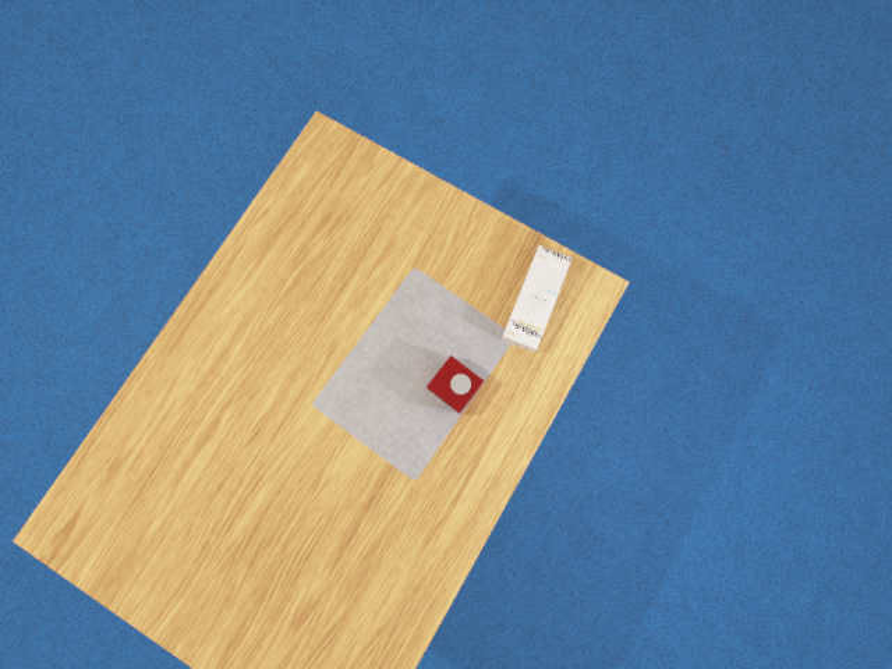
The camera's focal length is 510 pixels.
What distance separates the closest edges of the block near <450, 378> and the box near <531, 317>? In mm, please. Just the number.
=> 105
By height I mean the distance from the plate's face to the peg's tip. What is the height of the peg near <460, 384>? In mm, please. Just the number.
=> 7
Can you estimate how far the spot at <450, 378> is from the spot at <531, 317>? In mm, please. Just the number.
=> 228
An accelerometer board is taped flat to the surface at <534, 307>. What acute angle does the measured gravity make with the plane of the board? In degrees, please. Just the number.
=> 90
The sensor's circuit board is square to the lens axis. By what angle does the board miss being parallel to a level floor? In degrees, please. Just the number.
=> 11
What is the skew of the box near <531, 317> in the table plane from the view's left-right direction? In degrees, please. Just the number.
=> 68
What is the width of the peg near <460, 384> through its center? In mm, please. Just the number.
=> 44
